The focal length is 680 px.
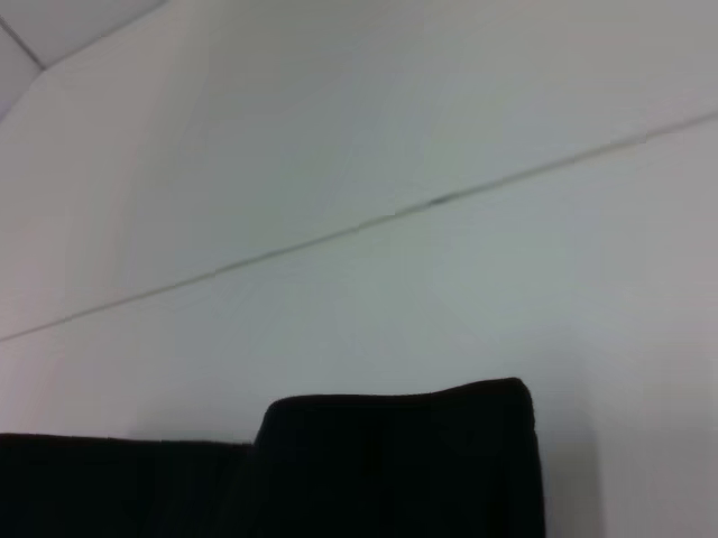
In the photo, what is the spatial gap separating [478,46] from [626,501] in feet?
1.052

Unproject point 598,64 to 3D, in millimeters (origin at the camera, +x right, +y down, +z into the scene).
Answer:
(125, -111, 370)

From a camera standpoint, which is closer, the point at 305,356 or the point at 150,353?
the point at 305,356

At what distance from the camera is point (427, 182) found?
375mm

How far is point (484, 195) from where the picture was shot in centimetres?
34.4

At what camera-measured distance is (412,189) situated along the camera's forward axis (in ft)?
1.238

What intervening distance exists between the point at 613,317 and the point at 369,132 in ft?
0.762

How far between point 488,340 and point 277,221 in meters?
0.191

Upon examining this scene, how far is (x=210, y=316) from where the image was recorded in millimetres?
395

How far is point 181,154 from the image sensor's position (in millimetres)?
578

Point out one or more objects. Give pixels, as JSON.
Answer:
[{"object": "shirt", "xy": [392, 465]}]

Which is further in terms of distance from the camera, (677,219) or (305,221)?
(305,221)

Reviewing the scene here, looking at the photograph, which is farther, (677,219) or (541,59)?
(541,59)

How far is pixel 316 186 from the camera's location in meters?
0.432

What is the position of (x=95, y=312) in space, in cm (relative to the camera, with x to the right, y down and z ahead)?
(-18.6, 2.9, 47.2)

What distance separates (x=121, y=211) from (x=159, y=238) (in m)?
0.088

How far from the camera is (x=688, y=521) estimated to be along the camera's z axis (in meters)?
0.199

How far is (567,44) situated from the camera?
397 mm
